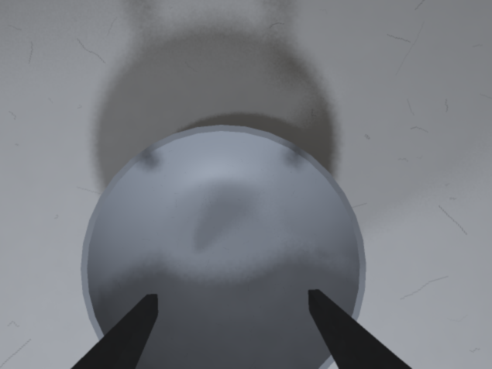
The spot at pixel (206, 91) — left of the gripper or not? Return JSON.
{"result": true}
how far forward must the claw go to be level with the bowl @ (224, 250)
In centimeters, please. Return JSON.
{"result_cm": 4.9}
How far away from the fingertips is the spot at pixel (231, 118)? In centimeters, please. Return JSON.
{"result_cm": 10.0}
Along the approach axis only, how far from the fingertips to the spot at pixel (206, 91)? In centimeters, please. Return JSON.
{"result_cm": 5.7}
